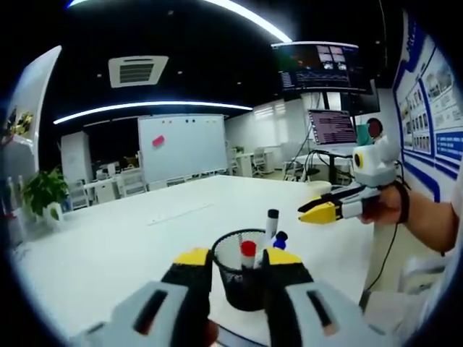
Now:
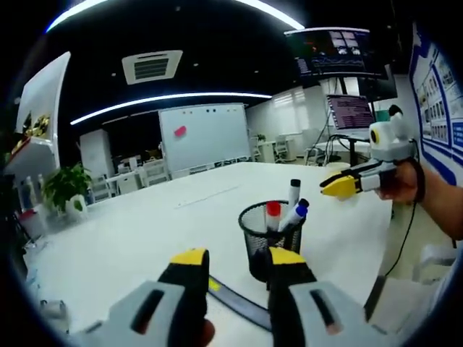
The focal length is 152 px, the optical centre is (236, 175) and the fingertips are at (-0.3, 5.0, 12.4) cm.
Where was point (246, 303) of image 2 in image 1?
[226, 332]
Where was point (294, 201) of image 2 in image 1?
[272, 233]
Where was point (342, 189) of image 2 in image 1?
[322, 216]
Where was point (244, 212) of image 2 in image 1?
[218, 241]
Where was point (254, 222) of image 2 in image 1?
[228, 256]
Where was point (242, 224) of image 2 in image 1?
[215, 258]
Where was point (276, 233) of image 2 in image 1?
[252, 270]
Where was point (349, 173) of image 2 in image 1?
[330, 198]
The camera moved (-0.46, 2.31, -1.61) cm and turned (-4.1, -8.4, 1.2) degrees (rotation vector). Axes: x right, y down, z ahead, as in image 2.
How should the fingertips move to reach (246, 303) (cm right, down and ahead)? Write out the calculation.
Same point in image 1: (226, 332)
Lens distortion: too large to triangulate
Depth ≈ 13.7 cm
Right of the camera ≈ 1.2 cm
Down from the camera ≈ 15.5 cm
Offset = (right, down, depth) − fingertips = (1.2, 15.5, 13.7) − (-0.3, 5.0, 12.4) = (1.5, 10.5, 1.3) cm
Between the fingers? no
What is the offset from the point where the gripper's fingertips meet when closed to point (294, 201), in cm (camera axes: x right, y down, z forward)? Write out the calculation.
Same point in image 1: (272, 233)
Lens distortion: too large to triangulate
Depth ≈ 18.9 cm
Right of the camera ≈ 7.6 cm
Down from the camera ≈ 3.4 cm
Offset = (right, down, depth) − fingertips = (7.6, 3.4, 18.9) − (-0.3, 5.0, 12.4) = (7.9, -1.6, 6.5) cm
Between the fingers? no
